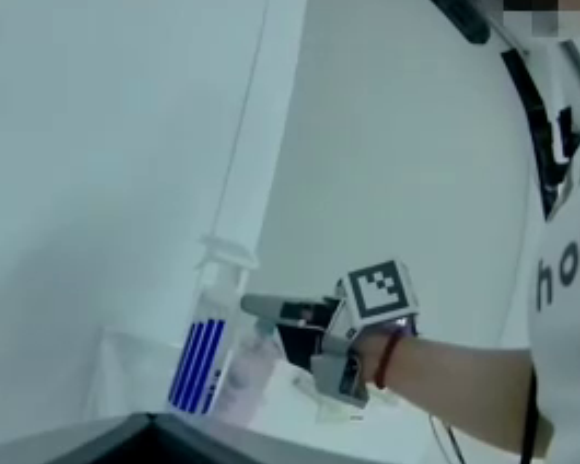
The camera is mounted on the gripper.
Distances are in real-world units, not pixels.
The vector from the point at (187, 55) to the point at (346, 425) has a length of 30.4 in.
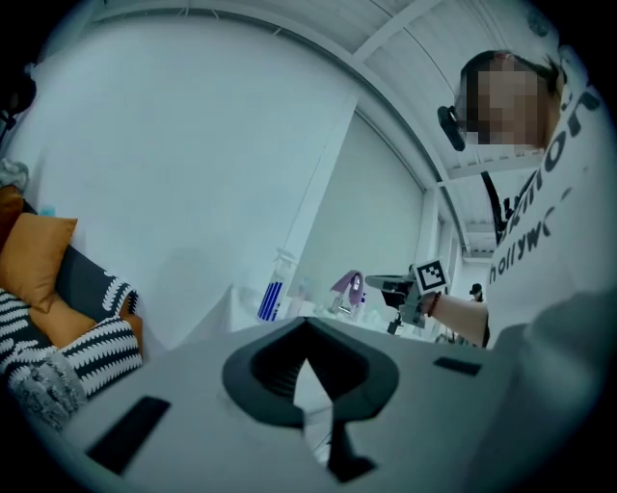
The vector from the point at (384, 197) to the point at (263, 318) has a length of 53.0 in.
